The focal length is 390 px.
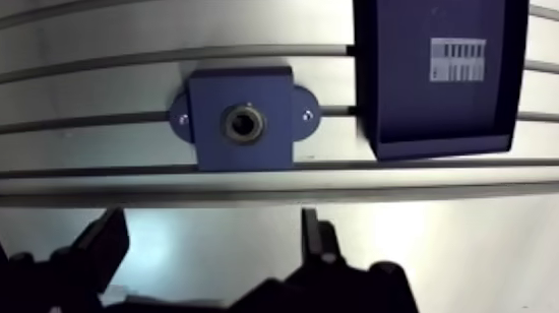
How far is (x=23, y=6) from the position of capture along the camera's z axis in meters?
0.254

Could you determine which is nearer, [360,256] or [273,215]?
[273,215]

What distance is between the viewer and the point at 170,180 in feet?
1.102

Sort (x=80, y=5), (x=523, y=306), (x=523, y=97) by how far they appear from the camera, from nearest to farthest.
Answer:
(x=80, y=5)
(x=523, y=97)
(x=523, y=306)

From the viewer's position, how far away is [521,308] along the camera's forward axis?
42.7cm

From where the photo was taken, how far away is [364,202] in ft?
1.112

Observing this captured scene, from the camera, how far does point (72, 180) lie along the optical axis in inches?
13.15

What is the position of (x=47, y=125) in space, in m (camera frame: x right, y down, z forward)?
(-0.212, -0.031, 0.311)

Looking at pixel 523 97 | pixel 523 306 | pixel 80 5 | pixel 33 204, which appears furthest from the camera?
pixel 523 306

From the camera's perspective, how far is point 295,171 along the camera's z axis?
0.336 meters

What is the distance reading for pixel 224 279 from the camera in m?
0.378

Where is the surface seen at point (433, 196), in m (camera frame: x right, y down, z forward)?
(0.143, 0.036, 0.341)

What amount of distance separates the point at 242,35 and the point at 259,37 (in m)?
0.013

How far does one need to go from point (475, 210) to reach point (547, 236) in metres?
0.126

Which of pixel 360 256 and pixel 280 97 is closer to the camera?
pixel 280 97

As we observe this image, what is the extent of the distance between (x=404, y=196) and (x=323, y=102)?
4.60 inches

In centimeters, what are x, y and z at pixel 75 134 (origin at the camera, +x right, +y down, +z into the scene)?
(-18.0, -2.1, 31.2)

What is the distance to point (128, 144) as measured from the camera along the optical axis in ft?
1.044

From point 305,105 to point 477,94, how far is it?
0.147m

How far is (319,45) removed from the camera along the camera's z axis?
284mm

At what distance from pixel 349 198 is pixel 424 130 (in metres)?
0.089

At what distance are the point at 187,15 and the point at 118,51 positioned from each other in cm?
6.2

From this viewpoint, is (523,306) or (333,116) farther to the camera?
(523,306)
